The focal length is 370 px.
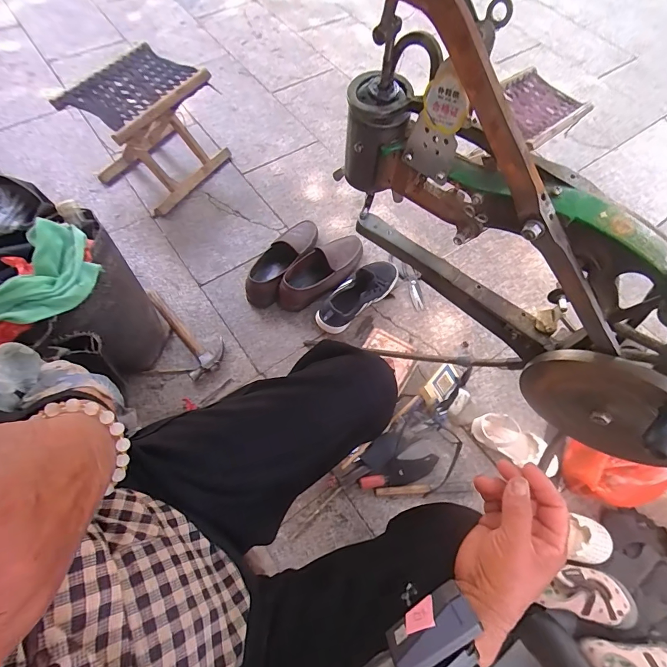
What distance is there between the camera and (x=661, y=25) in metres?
1.577

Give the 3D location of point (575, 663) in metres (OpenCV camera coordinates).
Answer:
(0.367, 0.502, 0.568)

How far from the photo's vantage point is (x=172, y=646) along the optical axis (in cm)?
27.5

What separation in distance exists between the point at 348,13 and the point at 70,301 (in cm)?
180.8

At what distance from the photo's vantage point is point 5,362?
302 millimetres

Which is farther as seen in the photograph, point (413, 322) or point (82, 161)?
point (82, 161)

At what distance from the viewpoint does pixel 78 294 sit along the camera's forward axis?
2.224 ft

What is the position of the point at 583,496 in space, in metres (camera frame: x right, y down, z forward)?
(0.511, 0.334, 0.765)

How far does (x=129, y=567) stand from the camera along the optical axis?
29.2 centimetres

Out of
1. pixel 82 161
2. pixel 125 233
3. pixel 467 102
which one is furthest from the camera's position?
pixel 82 161

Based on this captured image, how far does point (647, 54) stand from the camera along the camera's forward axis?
58.92 inches

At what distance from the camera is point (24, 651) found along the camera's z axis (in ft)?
0.651

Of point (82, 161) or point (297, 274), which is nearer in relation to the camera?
point (297, 274)

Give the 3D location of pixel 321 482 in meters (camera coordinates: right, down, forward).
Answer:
(-0.025, 0.310, 0.775)

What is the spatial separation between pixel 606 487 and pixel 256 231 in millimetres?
1021

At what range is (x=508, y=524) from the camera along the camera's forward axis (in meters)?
0.310

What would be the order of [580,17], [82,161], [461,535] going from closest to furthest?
[461,535] → [82,161] → [580,17]

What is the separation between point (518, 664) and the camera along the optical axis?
0.632 meters

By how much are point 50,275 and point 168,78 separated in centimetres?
81.4

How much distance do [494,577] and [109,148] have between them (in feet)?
5.399

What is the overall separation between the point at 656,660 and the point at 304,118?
1688 mm

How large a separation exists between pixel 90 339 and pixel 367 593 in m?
0.607

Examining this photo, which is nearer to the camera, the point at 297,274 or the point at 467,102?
the point at 467,102
